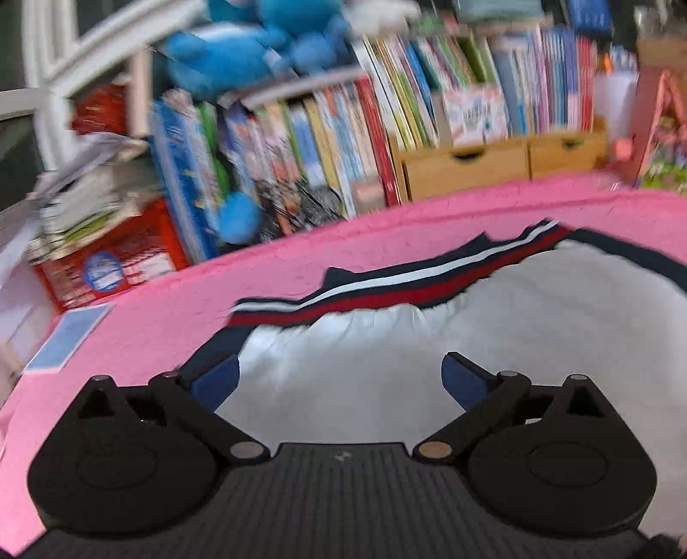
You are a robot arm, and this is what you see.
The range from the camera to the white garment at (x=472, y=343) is 17.3 centimetres.
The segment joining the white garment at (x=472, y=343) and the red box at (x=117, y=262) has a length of 54.9 centimetres.
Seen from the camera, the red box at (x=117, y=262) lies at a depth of 45.6 centimetres.
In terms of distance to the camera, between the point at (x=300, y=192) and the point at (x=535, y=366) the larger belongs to the point at (x=300, y=192).
